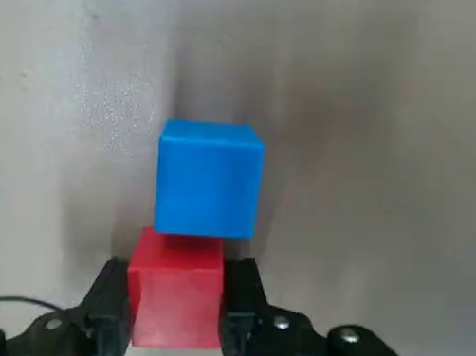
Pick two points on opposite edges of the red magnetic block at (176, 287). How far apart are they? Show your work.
Physical span ≈ 3.2 cm
Opposite edges: (129, 287), (222, 288)
Span in the image = √((222 - 129)² + (288 - 287)²) = 93 px
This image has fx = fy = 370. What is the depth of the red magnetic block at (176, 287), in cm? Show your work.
Distance = focal length · physical span / span in the image = 370 · 3.2 / 93 = 12.7 cm
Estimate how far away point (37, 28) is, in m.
0.144
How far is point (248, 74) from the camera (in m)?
0.150
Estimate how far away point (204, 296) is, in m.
0.125
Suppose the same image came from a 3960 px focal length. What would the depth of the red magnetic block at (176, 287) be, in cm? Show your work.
Distance = focal length · physical span / span in the image = 3960 · 3.2 / 93 = 136.3 cm
